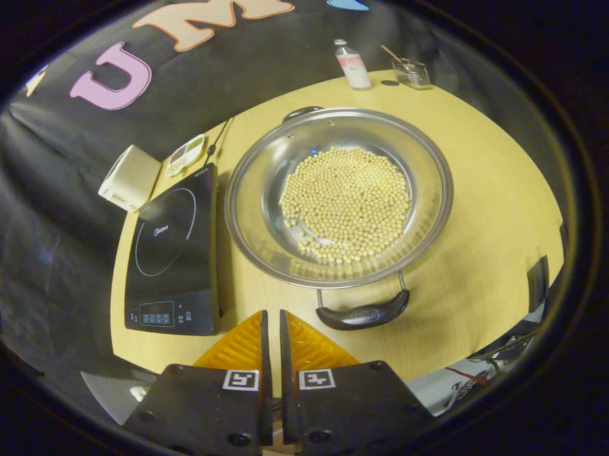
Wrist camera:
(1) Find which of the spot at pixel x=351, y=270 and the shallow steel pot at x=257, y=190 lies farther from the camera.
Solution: The shallow steel pot at x=257, y=190
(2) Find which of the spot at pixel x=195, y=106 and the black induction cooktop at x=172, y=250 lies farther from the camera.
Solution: The spot at pixel x=195, y=106
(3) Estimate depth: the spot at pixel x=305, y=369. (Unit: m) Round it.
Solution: ~0.07 meters
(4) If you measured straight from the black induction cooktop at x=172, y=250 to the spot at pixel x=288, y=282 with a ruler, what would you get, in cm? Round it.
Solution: ~23 centimeters
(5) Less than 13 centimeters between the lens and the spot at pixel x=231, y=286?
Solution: No
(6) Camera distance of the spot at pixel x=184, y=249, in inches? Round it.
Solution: ~11 inches
